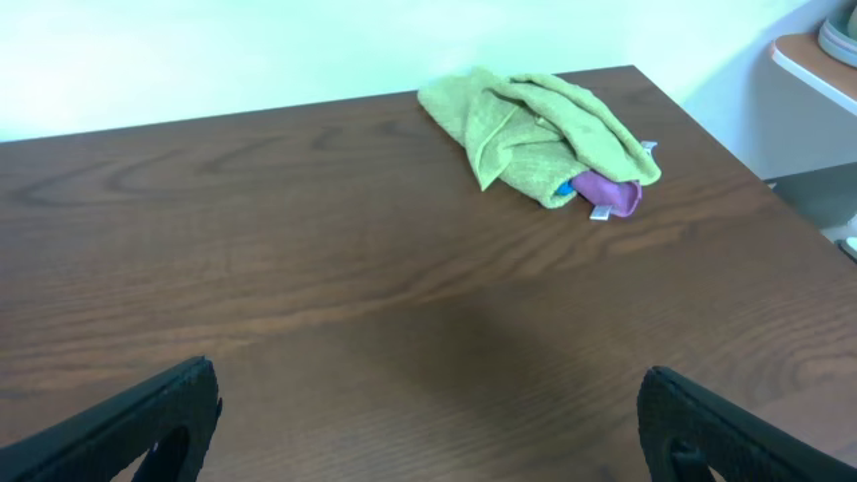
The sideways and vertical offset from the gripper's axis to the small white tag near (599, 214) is 0.195 meters right and 0.109 meters down.
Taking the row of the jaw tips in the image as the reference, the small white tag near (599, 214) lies above it.
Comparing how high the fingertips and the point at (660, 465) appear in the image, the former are higher.
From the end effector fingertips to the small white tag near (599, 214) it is 0.449 meters.
